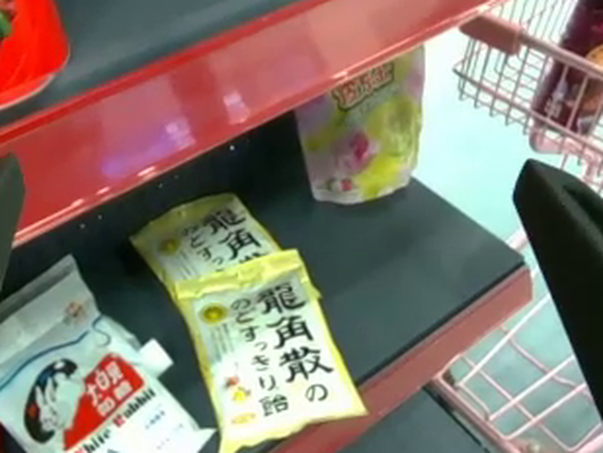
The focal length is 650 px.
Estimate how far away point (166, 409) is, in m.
0.570
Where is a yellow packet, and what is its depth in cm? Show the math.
Pixel: (276, 375)
Edges: (202, 371), (328, 329)
Size in pixels = sqrt((328 - 202)^2 + (371 - 329)^2) = 133 px
Real size ≈ 12.5 cm
Distance from the camera = focal length * real size / size in pixels = 650 * 12.5 / 133 = 61.1 cm
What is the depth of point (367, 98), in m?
0.705
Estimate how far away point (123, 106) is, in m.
0.246
